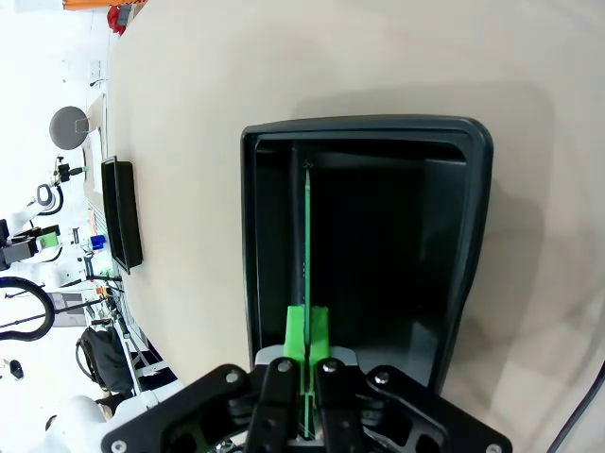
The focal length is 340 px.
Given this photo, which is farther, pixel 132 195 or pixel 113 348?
pixel 113 348

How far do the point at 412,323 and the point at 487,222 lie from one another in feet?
0.203

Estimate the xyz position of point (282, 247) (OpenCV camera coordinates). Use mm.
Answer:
(-12, 8, 206)

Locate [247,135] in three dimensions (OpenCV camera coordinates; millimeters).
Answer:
(-30, -55, 178)

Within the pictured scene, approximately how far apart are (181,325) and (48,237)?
296mm

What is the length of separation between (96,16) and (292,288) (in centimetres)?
353.4

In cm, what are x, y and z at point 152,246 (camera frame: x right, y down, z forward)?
(-21.3, 1.6, 45.2)

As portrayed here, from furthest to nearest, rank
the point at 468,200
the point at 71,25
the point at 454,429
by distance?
the point at 71,25 → the point at 468,200 → the point at 454,429

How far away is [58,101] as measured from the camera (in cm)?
229.6

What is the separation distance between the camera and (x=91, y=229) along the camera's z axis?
81.67 inches

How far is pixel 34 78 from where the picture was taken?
207.8 centimetres

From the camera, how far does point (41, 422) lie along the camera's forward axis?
2.337m

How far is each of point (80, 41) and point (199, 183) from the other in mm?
3262

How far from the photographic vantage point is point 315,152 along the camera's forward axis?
0.182 metres

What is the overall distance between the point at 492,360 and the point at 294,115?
6.63 inches

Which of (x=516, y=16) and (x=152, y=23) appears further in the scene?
(x=152, y=23)

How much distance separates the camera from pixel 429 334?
0.484 ft

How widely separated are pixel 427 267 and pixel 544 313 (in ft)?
0.185

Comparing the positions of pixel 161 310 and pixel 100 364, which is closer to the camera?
pixel 161 310

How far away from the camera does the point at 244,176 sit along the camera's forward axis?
185mm

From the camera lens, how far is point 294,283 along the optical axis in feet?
0.705

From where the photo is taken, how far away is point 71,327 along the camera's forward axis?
244.7 cm

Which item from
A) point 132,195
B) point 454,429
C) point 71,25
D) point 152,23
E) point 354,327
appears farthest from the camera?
point 71,25
